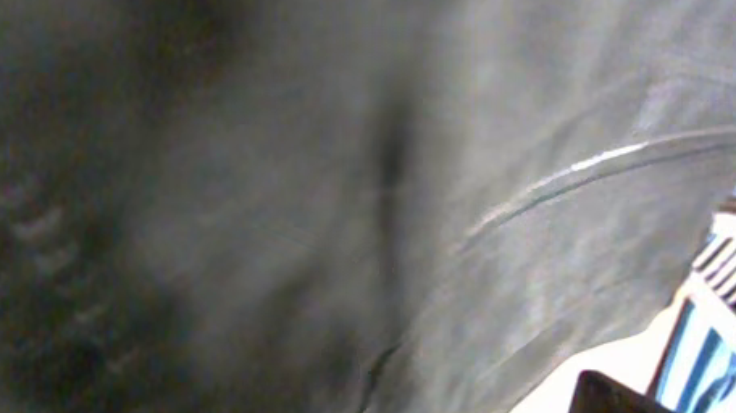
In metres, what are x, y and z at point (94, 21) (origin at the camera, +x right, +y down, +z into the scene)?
(-0.040, -0.027, 0.073)

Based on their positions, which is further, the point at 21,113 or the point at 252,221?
the point at 252,221

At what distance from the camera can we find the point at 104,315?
91 millimetres

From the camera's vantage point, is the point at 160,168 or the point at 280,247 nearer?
the point at 160,168

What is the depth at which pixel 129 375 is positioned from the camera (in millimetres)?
99

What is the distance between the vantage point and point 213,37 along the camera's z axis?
87 millimetres

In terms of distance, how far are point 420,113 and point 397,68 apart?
0.048ft

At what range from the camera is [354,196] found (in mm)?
125

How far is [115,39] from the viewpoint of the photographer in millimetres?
76

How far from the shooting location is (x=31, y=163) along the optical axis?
74 millimetres

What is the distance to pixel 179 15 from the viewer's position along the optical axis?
81mm

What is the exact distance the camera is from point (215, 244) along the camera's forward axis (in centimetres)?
10.4

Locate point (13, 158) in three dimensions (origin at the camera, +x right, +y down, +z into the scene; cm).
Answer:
(-5.2, -0.7, 7.2)

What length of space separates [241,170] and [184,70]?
0.023m

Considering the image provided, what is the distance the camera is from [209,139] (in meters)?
0.094

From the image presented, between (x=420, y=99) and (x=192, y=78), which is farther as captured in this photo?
(x=420, y=99)

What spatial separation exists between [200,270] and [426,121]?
6.5 centimetres

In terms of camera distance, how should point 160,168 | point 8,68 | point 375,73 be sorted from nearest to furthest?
point 8,68 → point 160,168 → point 375,73

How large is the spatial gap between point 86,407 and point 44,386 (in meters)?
0.011

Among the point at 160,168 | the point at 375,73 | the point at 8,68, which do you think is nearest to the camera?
the point at 8,68

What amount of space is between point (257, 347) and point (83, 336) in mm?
43

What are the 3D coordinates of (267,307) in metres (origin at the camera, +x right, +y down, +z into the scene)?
(-0.024, 0.023, 0.120)

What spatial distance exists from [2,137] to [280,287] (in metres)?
0.066
